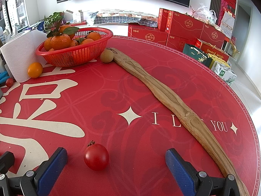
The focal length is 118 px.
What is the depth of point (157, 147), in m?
0.115
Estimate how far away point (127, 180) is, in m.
0.096
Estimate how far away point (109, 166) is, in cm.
10.5
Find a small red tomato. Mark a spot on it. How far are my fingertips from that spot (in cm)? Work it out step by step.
Where the fingertips would meet: pixel (116, 147), depth: about 12.9 cm
Small red tomato: pixel (96, 157), depth: about 9.2 cm
Ahead = object depth - fingertip depth = 9.2 - 12.9 = -3.7 cm
Right of the fingertips: about -1.7 cm
Down from the fingertips: about -0.2 cm
Total distance = sqrt(ahead^2 + right^2 + down^2) = sqrt((-3.7)^2 + (-1.7)^2 + (-0.2)^2) = 4.1 cm
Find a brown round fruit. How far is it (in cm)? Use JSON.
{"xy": [106, 55], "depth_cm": 19.7}
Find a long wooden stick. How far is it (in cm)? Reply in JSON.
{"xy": [172, 102], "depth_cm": 14.2}
